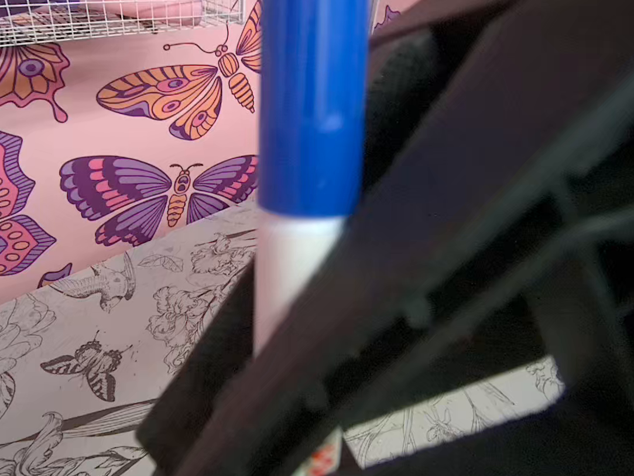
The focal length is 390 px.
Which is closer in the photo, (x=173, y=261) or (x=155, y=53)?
(x=155, y=53)

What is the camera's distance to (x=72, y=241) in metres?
0.507

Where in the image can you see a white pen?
[288, 279]

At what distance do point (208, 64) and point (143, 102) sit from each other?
115 millimetres

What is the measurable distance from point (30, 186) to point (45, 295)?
0.136 m

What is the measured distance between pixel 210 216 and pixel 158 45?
27.3cm

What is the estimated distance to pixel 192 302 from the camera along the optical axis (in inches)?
20.15

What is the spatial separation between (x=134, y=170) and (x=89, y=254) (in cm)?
13.2

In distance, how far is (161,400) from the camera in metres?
0.066

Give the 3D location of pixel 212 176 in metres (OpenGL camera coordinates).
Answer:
(-0.182, 0.099, -0.651)

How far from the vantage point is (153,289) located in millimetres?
516

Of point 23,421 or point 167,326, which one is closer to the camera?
point 23,421

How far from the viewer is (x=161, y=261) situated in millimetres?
563

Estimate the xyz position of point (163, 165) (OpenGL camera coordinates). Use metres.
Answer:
(-0.238, 0.104, -0.569)

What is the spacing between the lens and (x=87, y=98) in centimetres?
44.5

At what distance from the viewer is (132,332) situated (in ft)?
1.501

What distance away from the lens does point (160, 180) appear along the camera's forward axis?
576mm

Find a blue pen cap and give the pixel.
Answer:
[315,48]

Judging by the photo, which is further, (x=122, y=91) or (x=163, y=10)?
(x=122, y=91)
